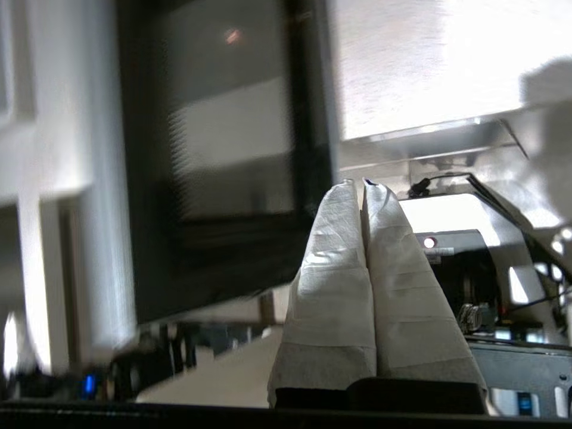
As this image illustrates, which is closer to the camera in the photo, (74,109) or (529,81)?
(529,81)

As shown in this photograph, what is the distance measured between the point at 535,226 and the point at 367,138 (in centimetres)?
81.3

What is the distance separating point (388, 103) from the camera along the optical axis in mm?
422

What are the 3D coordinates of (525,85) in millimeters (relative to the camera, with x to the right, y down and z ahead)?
(228, -123, 344)

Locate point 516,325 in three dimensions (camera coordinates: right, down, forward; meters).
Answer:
(0.544, 0.262, 0.855)

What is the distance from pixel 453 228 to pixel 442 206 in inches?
2.47

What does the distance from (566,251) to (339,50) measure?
0.90m

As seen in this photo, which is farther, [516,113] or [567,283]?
[567,283]

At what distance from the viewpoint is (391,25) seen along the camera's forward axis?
1.363 ft

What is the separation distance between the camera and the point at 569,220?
0.94 metres

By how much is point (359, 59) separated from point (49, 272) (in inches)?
32.68

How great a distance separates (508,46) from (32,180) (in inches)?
39.77

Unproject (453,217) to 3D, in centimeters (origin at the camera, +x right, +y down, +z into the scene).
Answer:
(42.8, 0.7, 94.7)

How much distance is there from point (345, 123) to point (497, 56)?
17.4 centimetres

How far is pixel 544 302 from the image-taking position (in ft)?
2.75

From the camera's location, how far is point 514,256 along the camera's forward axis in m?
0.87

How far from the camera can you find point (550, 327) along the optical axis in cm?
83.5

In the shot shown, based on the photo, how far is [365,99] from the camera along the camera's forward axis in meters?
0.44

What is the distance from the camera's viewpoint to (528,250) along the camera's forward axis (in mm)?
854

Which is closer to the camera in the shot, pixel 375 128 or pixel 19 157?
pixel 375 128

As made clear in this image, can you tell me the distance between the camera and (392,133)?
42.7 centimetres
